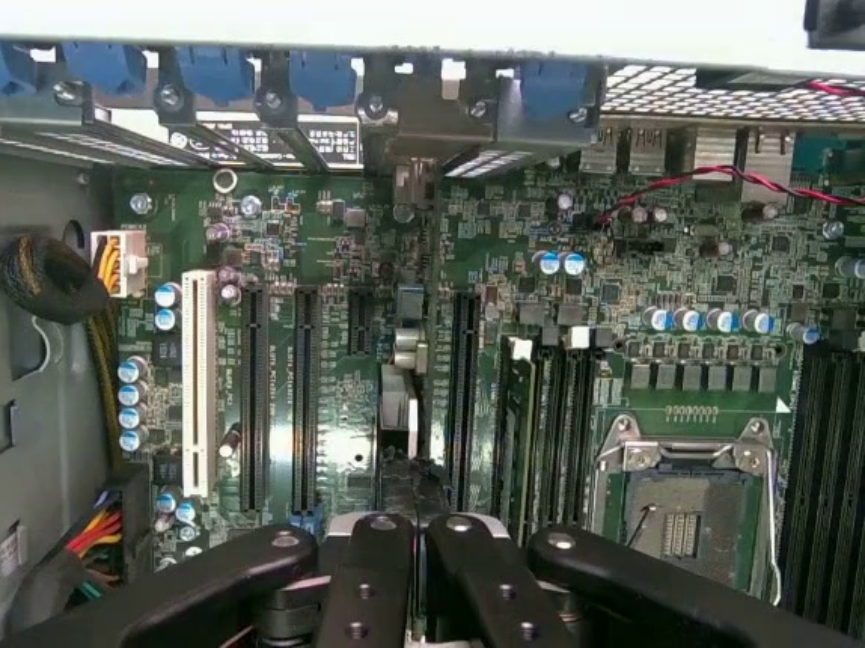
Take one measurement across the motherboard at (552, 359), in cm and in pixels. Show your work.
True size ≈ 27.5 cm
Edges: (119, 334), (800, 374)
Apparent size = √((800 − 119)² + (374 − 334)²) = 682 px
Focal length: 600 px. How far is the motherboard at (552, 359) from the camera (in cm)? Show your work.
Depth = focal length × true size ÷ apparent size = 600 × 27.5 ÷ 682 = 24.2 cm
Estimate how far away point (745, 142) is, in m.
0.200
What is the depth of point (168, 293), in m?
0.223
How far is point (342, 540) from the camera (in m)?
0.103
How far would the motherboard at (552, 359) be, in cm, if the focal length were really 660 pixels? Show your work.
Depth = focal length × true size ÷ apparent size = 660 × 27.5 ÷ 682 = 26.6 cm
